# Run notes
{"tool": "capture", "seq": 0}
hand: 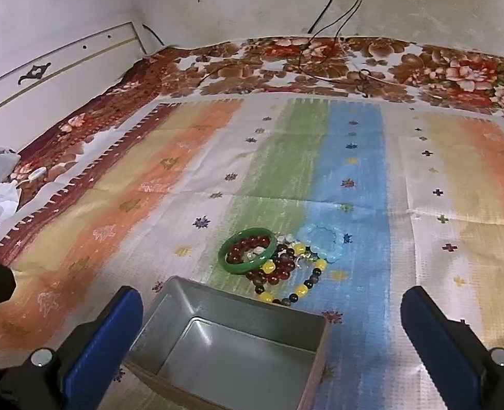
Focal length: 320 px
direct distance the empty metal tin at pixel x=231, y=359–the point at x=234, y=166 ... 34 cm
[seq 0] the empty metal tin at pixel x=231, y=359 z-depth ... 27 cm
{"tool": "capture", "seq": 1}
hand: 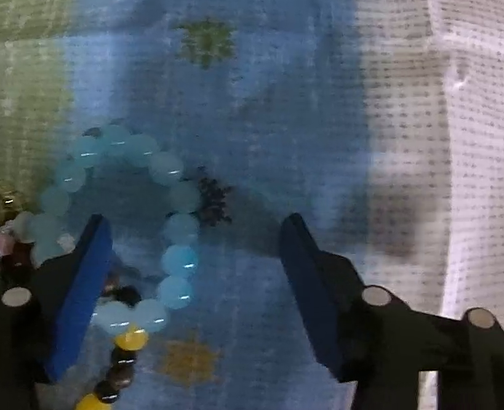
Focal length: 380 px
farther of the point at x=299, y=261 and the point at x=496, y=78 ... the point at x=496, y=78
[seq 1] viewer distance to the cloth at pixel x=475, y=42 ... 13 cm
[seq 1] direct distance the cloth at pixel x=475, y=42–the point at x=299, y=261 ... 12 cm
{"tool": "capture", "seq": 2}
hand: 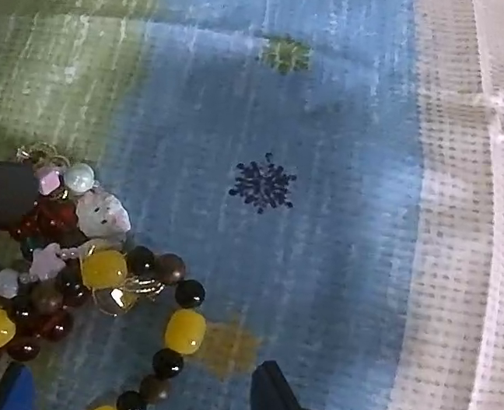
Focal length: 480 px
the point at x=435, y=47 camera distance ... 20 cm
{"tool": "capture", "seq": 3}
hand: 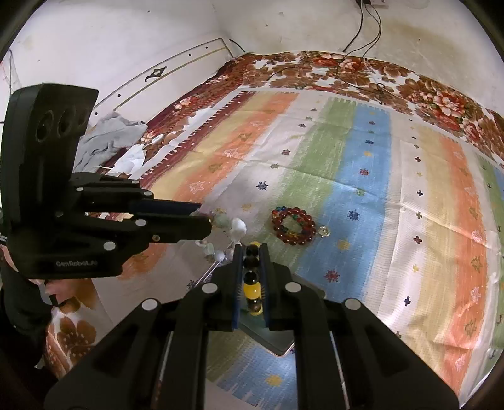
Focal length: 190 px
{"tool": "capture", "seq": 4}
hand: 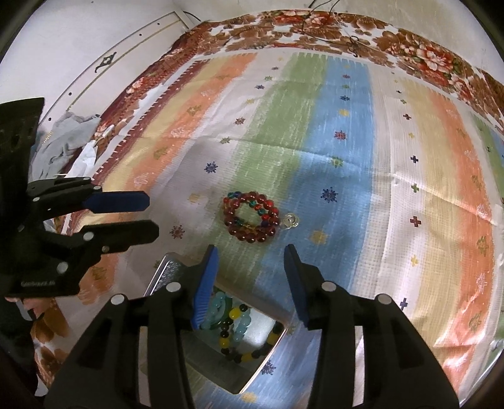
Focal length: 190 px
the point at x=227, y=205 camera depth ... 28 cm
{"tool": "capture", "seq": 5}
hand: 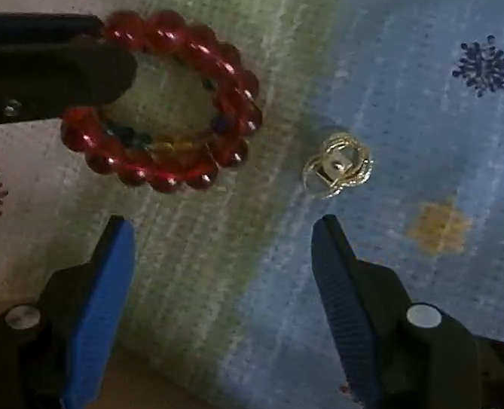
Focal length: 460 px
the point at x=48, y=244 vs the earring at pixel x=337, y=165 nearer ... the earring at pixel x=337, y=165
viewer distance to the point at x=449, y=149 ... 15 cm
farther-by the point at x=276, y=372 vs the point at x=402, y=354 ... 9 cm
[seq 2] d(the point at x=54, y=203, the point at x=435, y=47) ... 18 cm
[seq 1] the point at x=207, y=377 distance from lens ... 13 cm
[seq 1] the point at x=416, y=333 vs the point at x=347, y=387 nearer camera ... the point at x=416, y=333
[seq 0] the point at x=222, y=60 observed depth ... 106 cm
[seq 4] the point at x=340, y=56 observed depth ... 41 cm
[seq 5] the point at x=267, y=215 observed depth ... 17 cm
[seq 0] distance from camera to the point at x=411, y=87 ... 79 cm
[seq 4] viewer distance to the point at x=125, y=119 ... 49 cm
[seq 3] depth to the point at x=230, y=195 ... 40 cm
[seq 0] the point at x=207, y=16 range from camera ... 116 cm
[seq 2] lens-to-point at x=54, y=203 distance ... 16 cm
